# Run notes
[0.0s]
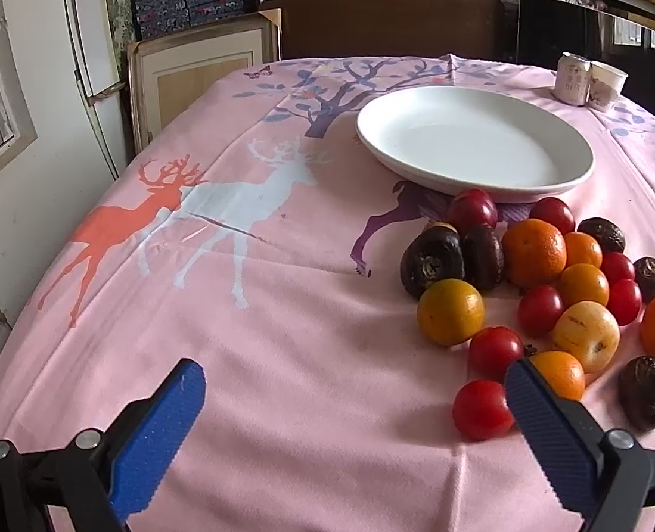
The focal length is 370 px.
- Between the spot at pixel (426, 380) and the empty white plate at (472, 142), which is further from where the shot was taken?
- The empty white plate at (472, 142).
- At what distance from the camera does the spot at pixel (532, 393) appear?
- 3.5 in.
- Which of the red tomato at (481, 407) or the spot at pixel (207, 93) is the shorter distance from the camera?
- The red tomato at (481, 407).
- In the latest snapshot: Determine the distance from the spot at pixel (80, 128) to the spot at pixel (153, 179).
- 44.7 in.
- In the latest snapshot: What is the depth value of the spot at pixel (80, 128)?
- 43.0 in.
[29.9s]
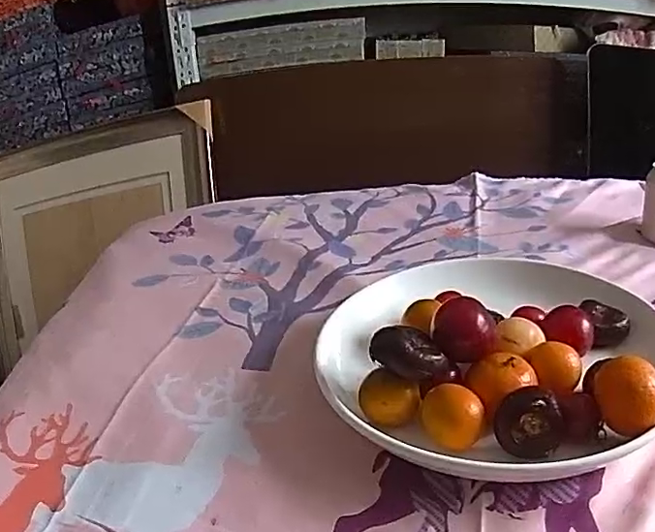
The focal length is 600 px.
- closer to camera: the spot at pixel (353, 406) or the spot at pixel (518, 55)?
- The spot at pixel (353, 406).
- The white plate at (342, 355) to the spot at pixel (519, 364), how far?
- 5.2 in.
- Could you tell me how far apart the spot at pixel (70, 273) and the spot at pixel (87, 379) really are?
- 41.7 in.
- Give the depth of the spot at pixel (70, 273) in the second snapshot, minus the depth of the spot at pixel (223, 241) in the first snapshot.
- 44.4 in.
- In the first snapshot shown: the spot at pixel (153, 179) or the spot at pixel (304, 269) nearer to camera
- The spot at pixel (304, 269).
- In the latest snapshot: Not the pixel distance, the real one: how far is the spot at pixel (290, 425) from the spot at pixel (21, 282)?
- 50.9 in.
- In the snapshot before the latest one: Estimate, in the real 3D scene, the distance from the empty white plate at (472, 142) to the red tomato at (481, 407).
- 12.5 in.
